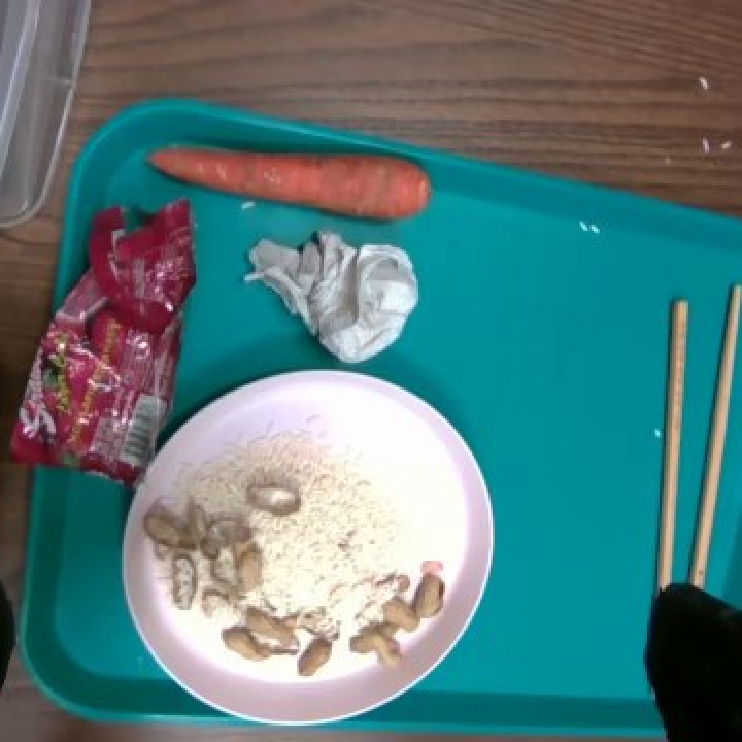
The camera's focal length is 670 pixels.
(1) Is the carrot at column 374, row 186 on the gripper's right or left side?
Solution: Right.
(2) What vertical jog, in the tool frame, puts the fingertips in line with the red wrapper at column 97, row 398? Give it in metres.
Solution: Down by 0.071 m.
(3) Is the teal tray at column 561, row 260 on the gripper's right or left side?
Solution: Right.
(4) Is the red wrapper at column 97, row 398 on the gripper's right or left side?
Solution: Left.
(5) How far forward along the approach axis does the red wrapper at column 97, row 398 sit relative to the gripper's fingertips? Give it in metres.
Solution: 0.194 m.
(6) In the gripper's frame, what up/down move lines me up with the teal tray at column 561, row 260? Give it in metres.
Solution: Down by 0.032 m.
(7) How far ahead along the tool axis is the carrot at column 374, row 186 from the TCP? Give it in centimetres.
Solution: 24.1 cm.
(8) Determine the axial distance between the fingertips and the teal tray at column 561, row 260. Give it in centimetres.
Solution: 27.7 cm.
